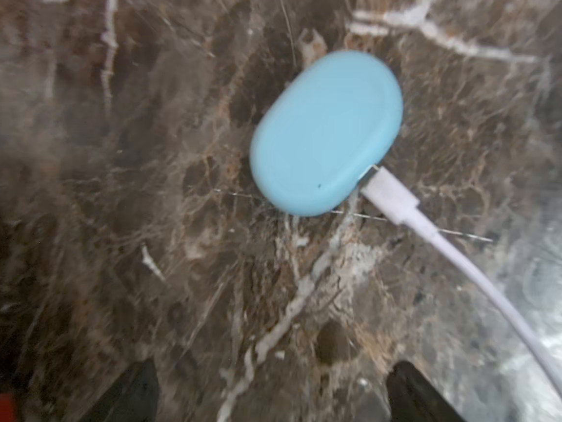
How much more must the gripper move forward for its fingers to be level with the light blue rounded case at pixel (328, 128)?
Answer: 4.4 centimetres.
Give the two-axis move, ignoring depth, that centers the gripper on the light blue rounded case.
Answer: Right 1.9 centimetres, up 5.7 centimetres.
